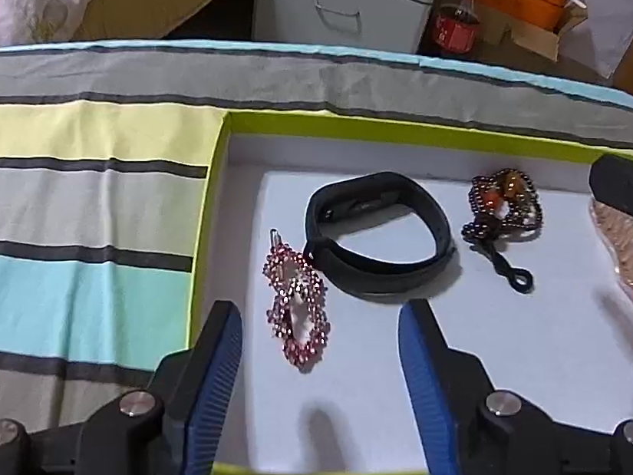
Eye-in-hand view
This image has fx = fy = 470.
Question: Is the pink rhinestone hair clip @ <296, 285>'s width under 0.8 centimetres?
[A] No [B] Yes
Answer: [A] No

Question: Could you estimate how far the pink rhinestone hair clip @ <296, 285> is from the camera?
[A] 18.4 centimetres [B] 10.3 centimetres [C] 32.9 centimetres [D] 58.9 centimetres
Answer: [A] 18.4 centimetres

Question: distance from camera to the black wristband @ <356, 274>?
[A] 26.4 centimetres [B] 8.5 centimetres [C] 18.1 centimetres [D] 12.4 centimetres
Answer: [C] 18.1 centimetres

